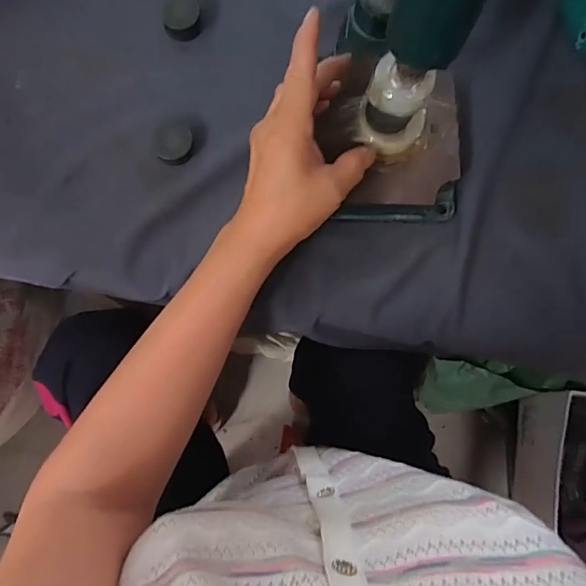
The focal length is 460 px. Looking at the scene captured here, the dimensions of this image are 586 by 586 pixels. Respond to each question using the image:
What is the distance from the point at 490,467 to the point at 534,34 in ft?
2.335

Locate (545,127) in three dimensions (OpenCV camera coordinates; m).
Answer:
(0.206, -0.136, 0.385)

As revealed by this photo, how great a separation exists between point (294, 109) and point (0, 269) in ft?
0.850

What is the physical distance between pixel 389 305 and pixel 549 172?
0.170 metres

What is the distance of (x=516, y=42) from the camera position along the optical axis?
1.332 feet

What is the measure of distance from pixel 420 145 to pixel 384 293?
11.6 cm

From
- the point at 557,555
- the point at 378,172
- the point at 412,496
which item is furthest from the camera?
the point at 378,172

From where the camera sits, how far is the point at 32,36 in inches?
15.34

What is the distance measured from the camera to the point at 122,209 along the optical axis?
1.176 ft

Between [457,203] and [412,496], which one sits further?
[457,203]

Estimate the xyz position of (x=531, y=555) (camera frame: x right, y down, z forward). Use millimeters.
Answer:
(114, 126, 230)

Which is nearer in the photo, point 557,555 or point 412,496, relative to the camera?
point 557,555

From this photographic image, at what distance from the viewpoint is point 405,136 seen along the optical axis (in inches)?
13.56

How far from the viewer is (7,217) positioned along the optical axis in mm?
355

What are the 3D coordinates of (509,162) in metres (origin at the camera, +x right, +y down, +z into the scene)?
(0.175, -0.106, 0.380)

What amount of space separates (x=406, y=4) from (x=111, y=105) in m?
0.257

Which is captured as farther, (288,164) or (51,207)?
(51,207)

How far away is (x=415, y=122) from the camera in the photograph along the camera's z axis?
34.3 cm

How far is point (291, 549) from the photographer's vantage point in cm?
23.4

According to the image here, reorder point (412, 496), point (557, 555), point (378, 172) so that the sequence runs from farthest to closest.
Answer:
point (378, 172) → point (412, 496) → point (557, 555)

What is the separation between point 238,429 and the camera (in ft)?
2.681

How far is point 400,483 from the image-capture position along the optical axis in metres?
0.313

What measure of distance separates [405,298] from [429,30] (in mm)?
182
